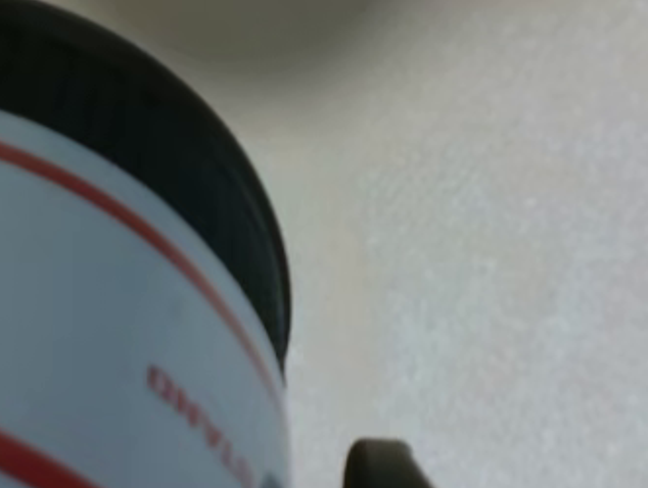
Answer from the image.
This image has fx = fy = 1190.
Prompt: Based on this photo, what's the distance between the point at (324, 77) and the point at (206, 83)? Give it in inches. Return JSON.
Response: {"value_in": 0.9}

Prompt: Give me the direct distance from the point at (625, 336) to the point at (449, 310). Give it in inches. Return JSON.
Response: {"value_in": 1.6}

Prompt: What is the Euclidean distance between the point at (351, 151) and the point at (400, 142)? Give it in inches. Return JSON.
Response: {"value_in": 0.4}

Prompt: Distance of the point at (400, 142) from the lens? Give it in inches. Return JSON.
Response: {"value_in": 9.6}

Prompt: Answer this for the image: the point at (324, 77) closer to the camera than the point at (625, 336)? Return JSON.
Response: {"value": true}

Prompt: What's the z-distance of the point at (351, 151) from the camera? Give it in inches. Return JSON.
Response: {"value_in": 9.6}

Prompt: What is the depth value of the point at (206, 83)? Give it in inches. Return JSON.
Response: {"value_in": 9.2}

